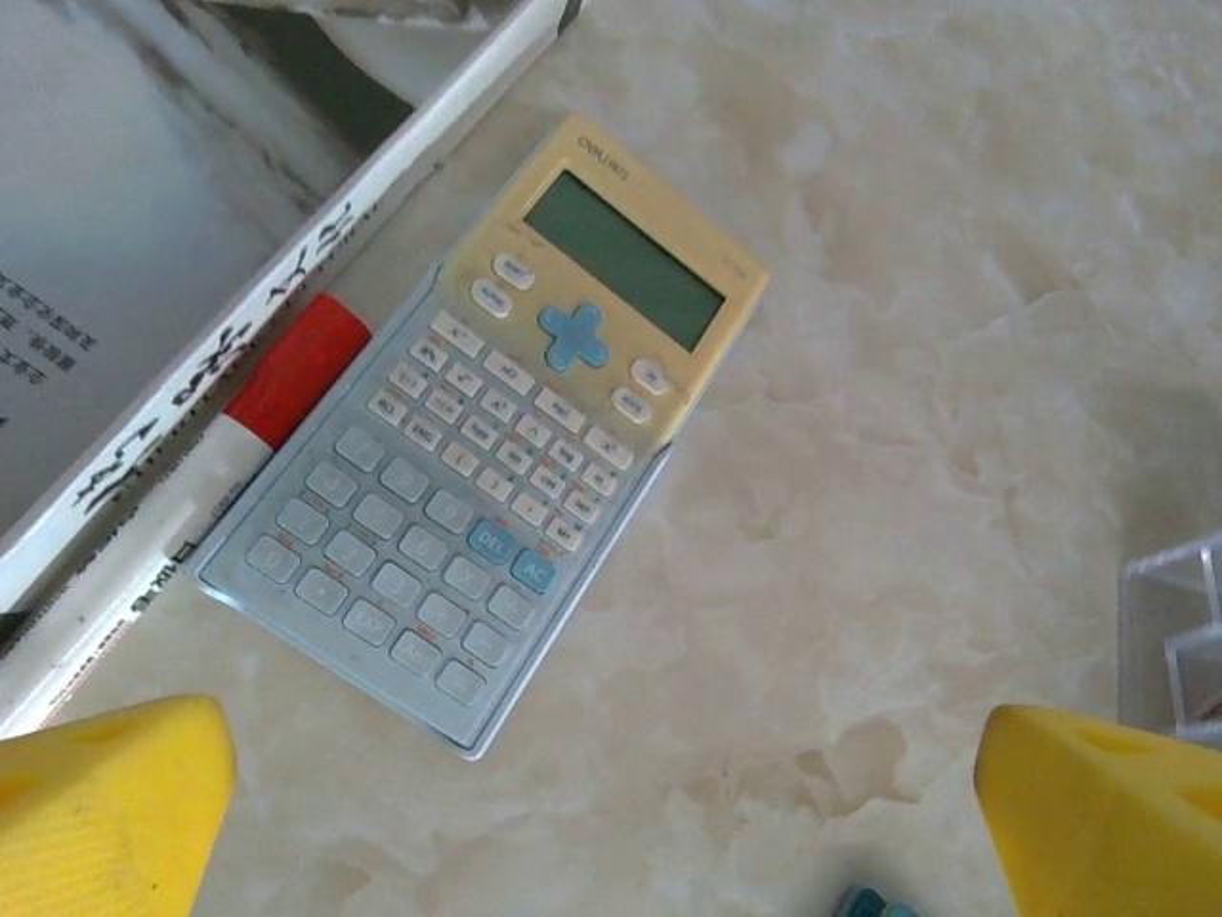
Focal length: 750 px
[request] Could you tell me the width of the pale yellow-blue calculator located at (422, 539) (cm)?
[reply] For the pale yellow-blue calculator located at (422, 539), the width is 7.8 centimetres.
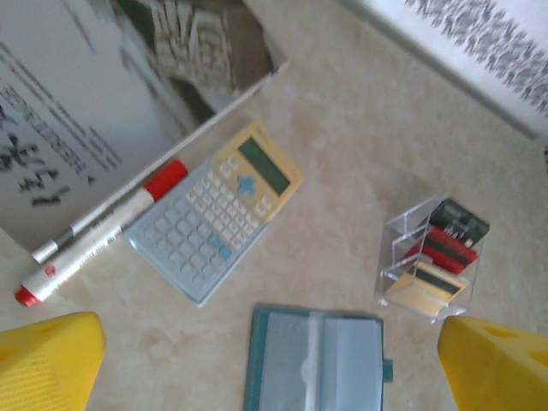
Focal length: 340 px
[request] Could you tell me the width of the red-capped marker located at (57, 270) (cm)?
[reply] For the red-capped marker located at (57, 270), the width is 1.5 centimetres.
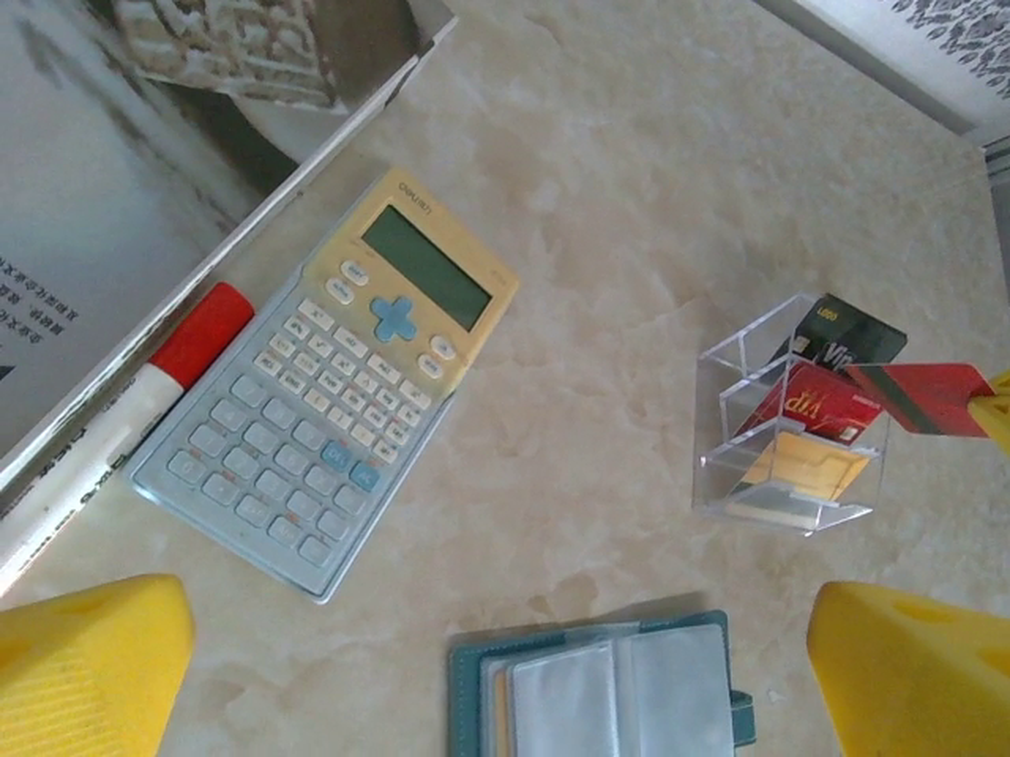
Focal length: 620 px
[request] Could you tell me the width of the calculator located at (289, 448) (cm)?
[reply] For the calculator located at (289, 448), the width is 8.0 centimetres.
